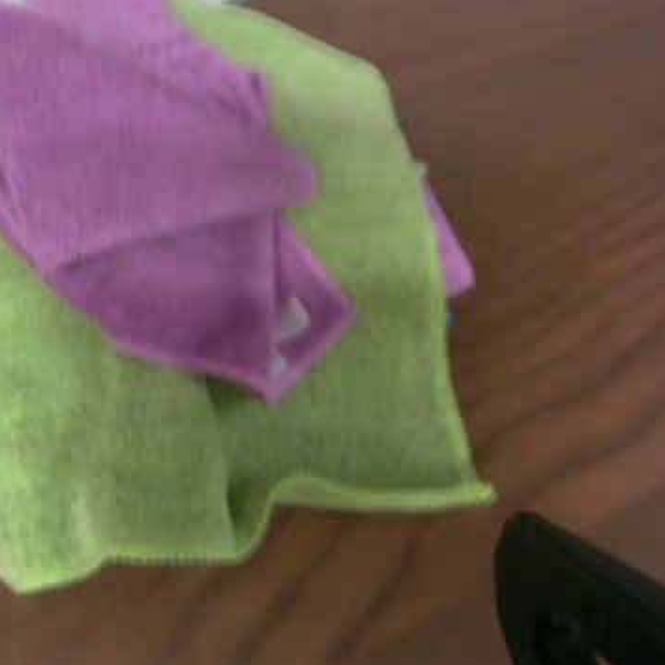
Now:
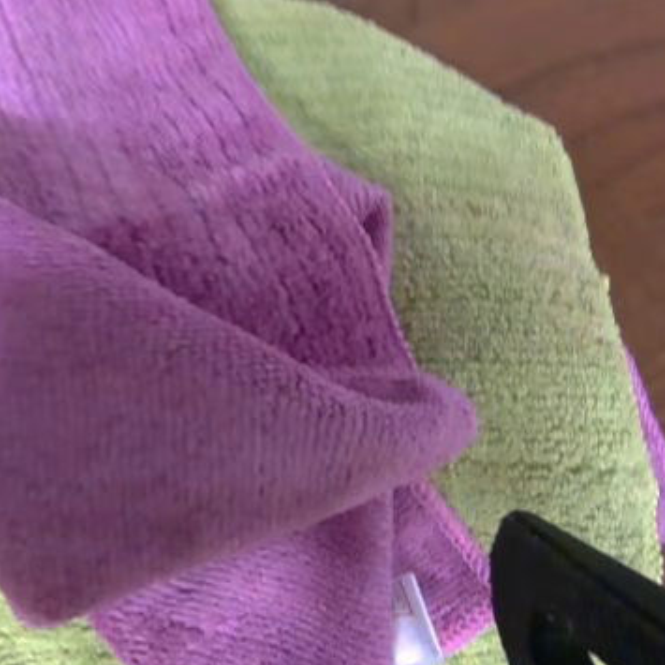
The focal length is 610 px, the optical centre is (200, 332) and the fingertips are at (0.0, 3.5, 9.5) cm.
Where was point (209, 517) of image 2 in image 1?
[158, 189]
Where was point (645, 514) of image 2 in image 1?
[428, 243]
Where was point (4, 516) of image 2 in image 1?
[42, 180]
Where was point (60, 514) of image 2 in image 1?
[74, 181]
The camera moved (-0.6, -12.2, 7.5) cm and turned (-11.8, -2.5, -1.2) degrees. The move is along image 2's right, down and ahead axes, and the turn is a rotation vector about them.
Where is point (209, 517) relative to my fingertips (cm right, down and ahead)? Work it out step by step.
In image 1: (158, 189)
Lens distortion: small
Without the rotation = (158, 189) rotated by (11.8, 2.5, 1.2) degrees = (187, 47)
Disparity in y = 47 - 517 = -470 px
Pixels from centre = 47 - 332 = -285 px
Depth = (focal length × move down - pixels from centre × move ahead) / disparity = (610 × (-12.2) - (-285) × 7.5) / (-470) = (-7442 - (-2137.5)) / (-470) = -5304.5 / (-470) = 11.3 cm
Right of the camera = (x - centre x) × depth / focal length = (209 - 200) × 11.3 / 610 = 0.2 cm
Down from the camera = (y - centre y) × depth / focal length = (517 - 332) × 11.3 / 610 = 3.4 cm
From the fingertips = (right, down, depth) - fingertips = (0.2, 3.4, 11.3) - (0.0, 3.5, 9.5) = (0.2, -0.1, 1.8) cm
Between the fingers? no
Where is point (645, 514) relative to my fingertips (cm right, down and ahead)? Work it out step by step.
In image 1: (428, 243)
Lens distortion: small
Without the rotation = (428, 243) rotated by (11.8, 2.5, 1.2) degrees = (475, 111)
Disparity in y = 111 - 514 = -403 px
Pixels from centre = 111 - 332 = -221 px
Depth = (focal length × move down - pixels from centre × move ahead) / disparity = (610 × (-12.2) - (-221) × 7.5) / (-403) = (-7442 - (-1657.5)) / (-403) = -5784.5 / (-403) = 14.4 cm
Right of the camera ≈ 10.7 cm
Down from the camera ≈ 4.3 cm
From the fingertips = (right, down, depth) - fingertips = (10.7, 4.3, 14.4) - (0.0, 3.5, 9.5) = (10.7, 0.8, 4.9) cm
Between the fingers? no
